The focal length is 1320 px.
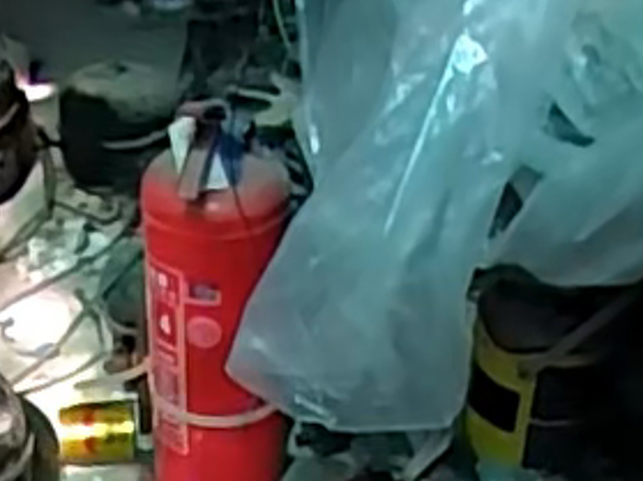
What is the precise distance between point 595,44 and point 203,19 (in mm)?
1586

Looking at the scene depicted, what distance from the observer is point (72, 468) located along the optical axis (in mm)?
1286

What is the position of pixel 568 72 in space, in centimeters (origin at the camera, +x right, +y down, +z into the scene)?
(12.0, -8.2, 66.4)

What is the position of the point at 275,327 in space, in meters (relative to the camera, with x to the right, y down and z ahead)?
(-0.026, 0.049, 0.732)

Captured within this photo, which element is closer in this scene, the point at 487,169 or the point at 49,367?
the point at 487,169

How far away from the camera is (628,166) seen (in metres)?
0.581

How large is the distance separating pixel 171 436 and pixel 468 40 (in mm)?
652

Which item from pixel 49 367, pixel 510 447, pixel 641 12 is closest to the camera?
pixel 641 12

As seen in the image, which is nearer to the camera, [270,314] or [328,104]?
[270,314]

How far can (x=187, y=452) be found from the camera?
1.219 meters

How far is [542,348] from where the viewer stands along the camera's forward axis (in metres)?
1.247

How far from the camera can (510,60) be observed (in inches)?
26.82

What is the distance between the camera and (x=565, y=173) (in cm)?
62.1

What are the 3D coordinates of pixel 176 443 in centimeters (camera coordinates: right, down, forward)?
(-13.6, 19.0, 121.8)

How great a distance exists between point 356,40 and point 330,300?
19.9 cm

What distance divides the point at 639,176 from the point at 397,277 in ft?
0.601

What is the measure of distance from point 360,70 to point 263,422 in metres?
0.440

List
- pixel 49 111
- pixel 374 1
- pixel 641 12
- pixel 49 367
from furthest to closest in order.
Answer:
1. pixel 49 111
2. pixel 49 367
3. pixel 374 1
4. pixel 641 12

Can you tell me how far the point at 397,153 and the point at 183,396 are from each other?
20.50 inches

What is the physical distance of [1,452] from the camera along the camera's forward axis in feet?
3.672

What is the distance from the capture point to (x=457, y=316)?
712mm

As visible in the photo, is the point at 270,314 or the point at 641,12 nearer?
the point at 641,12

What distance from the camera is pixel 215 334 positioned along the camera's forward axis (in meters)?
1.128
